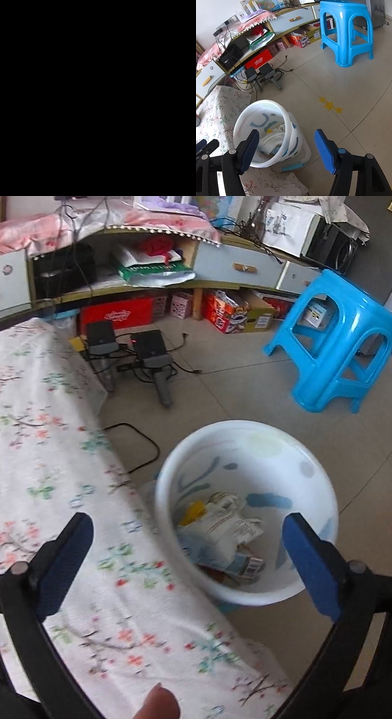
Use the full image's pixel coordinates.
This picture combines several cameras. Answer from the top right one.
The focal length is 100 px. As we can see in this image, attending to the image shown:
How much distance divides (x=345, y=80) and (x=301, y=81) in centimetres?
29.5

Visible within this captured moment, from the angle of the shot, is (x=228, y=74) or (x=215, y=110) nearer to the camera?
(x=215, y=110)

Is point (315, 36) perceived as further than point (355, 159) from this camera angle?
Yes

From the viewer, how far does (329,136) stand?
0.466 m

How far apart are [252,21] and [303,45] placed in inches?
20.66

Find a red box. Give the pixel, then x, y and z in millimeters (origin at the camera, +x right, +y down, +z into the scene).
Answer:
(259,62), at (-334, -355, 929)

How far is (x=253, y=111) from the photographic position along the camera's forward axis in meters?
0.310

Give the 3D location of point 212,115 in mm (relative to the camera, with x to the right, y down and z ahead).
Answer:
(-342, 66, 329)

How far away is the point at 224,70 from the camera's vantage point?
2.376ft

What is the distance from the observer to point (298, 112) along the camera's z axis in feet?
1.924

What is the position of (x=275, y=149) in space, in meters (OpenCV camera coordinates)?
(-0.060, 0.167, 0.305)

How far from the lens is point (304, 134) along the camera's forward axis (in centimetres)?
50.8

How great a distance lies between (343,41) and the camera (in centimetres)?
53.4

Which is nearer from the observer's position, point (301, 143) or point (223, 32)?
point (301, 143)

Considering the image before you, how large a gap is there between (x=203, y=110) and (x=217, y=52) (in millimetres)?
503

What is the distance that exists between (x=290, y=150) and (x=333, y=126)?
1.044ft

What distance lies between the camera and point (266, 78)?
0.675m

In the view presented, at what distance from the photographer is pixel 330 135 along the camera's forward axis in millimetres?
466
